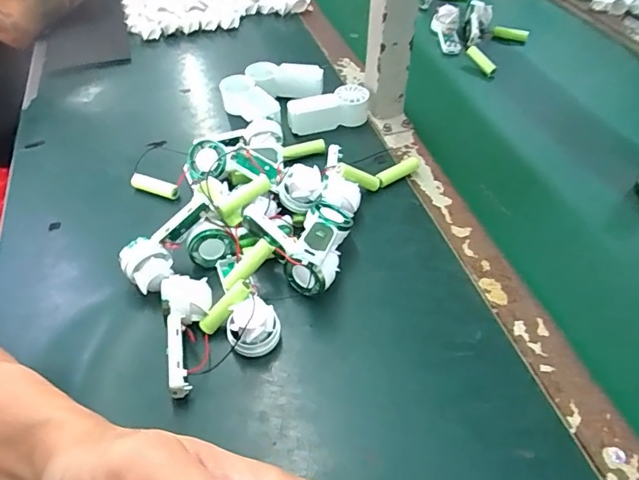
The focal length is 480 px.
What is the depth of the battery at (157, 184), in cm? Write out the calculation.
Endpoints: (130, 179), (179, 194)
Real span ≈ 5.2 cm
Span in pixels = sqrt((179 - 130)^2 + (194 - 179)^2) = 51 px
Distance from the camera = focal length * real span / span in pixels = 480 * 5.2 / 51 = 48.9 cm
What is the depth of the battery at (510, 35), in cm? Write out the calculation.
Endpoints: (492, 31), (528, 37)
Real span ≈ 5.4 cm
Span in pixels = sqrt((528 - 492)^2 + (37 - 31)^2) = 36 px
Distance from the camera = focal length * real span / span in pixels = 480 * 5.4 / 36 = 72.0 cm
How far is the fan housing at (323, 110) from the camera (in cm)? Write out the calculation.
Endpoints: (287, 116), (368, 102)
Real span ≈ 9.6 cm
Span in pixels = sqrt((368 - 287)^2 + (116 - 102)^2) = 82 px
Distance from the camera = focal length * real span / span in pixels = 480 * 9.6 / 82 = 56.2 cm
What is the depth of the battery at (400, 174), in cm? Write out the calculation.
Endpoints: (379, 181), (419, 160)
Real span ≈ 4.7 cm
Span in pixels = sqrt((419 - 379)^2 + (181 - 160)^2) = 45 px
Distance from the camera = focal length * real span / span in pixels = 480 * 4.7 / 45 = 50.1 cm
